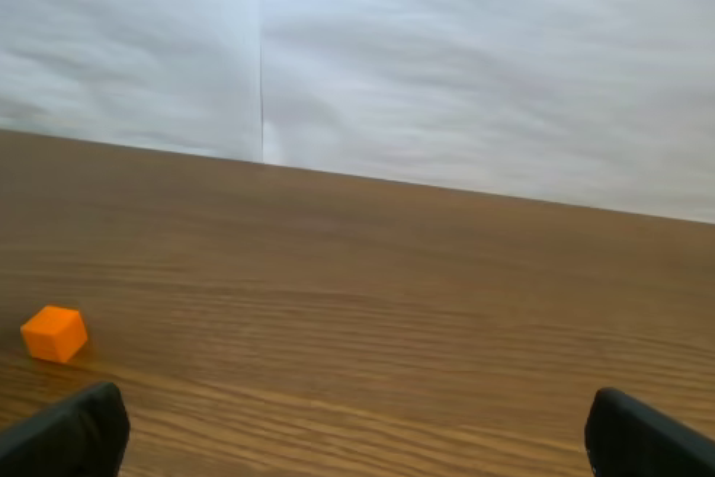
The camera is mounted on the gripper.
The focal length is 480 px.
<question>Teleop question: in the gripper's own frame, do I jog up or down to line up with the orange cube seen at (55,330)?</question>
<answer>You'd move down.</answer>
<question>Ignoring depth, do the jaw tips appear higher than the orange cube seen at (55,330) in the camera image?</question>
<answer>No.</answer>
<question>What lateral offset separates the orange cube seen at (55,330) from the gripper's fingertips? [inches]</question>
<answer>Roughly 8.1 inches to the left.</answer>
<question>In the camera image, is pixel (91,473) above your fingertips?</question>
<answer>No.</answer>
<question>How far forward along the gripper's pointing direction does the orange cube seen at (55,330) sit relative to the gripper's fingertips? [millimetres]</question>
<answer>Close to 184 millimetres.</answer>
